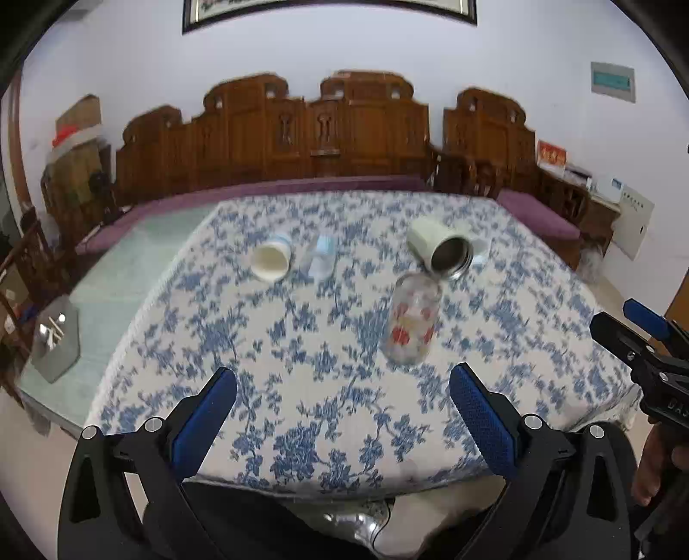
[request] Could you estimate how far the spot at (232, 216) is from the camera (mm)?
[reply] 701 millimetres.
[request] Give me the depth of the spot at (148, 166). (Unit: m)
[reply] 1.250 metres.
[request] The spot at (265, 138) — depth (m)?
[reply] 1.267 metres.
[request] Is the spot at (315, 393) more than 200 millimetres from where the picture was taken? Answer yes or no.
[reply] Yes.
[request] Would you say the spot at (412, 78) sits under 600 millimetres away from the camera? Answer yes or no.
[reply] No.
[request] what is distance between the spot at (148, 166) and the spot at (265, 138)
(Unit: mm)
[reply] 852 millimetres.
